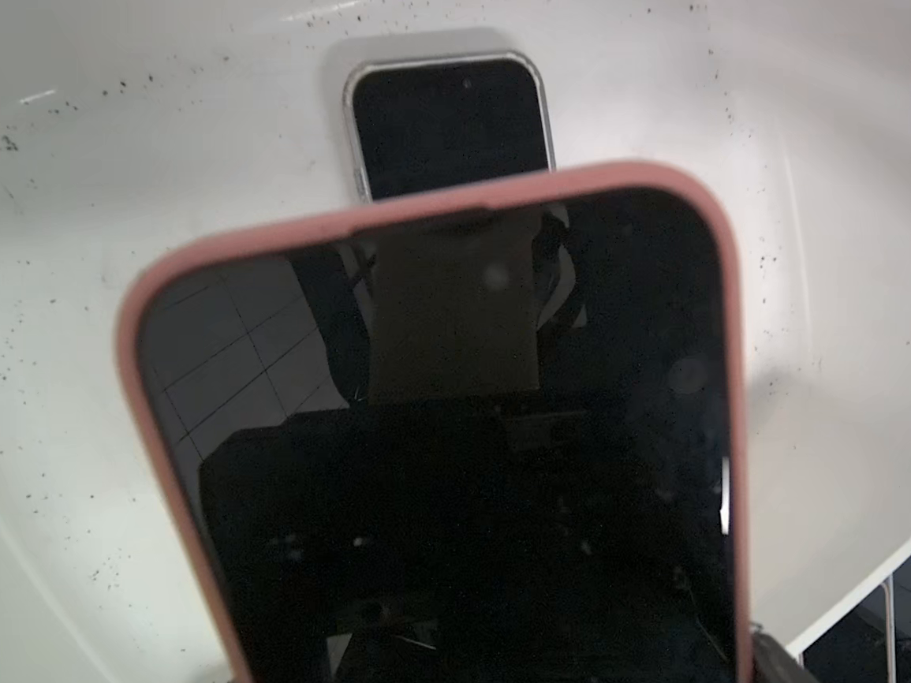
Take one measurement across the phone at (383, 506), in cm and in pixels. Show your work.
Real size ≈ 8.0 cm
Endpoints: (173, 517), (745, 489)
Size in pixels = √((745 - 173)² + (517 - 489)²) = 573 px
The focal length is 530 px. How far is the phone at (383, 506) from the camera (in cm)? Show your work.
Distance = focal length · real size / size in pixels = 530 · 8.0 / 573 = 7.4 cm
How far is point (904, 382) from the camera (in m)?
0.238
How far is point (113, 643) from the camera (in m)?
0.187
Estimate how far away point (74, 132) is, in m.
0.164
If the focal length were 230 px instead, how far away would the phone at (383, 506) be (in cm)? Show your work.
Distance = focal length · real size / size in pixels = 230 · 8.0 / 573 = 3.2 cm
